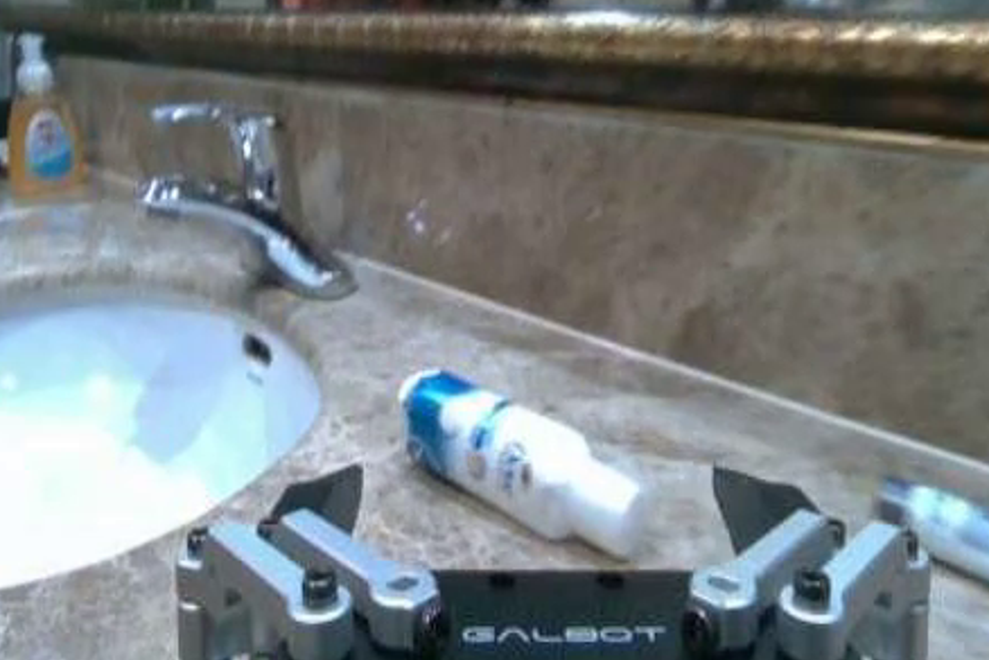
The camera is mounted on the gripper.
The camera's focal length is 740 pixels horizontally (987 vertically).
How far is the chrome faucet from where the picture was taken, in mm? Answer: 627
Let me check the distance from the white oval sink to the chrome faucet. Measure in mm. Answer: 229
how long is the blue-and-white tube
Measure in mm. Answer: 143
